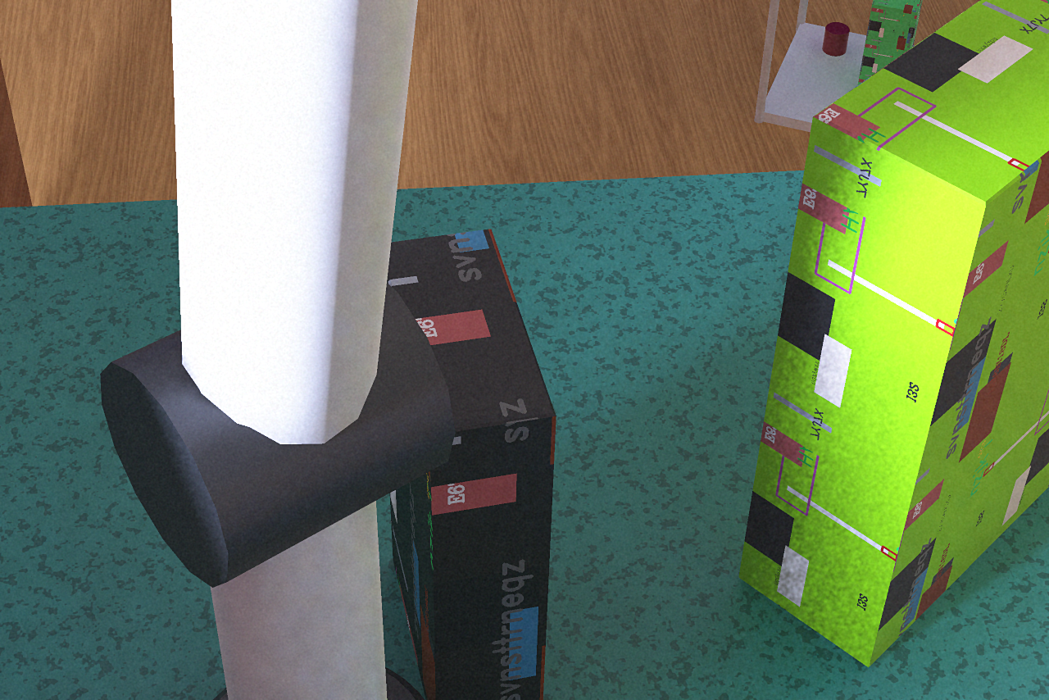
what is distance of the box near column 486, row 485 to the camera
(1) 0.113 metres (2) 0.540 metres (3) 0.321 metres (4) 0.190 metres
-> 2
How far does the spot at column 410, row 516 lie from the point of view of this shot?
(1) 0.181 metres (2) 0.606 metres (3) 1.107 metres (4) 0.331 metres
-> 2
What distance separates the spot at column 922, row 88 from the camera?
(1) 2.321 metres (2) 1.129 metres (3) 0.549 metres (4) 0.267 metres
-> 3
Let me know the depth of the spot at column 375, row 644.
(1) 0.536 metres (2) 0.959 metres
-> 1
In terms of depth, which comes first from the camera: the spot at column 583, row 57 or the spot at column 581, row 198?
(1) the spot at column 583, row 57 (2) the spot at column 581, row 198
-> 2
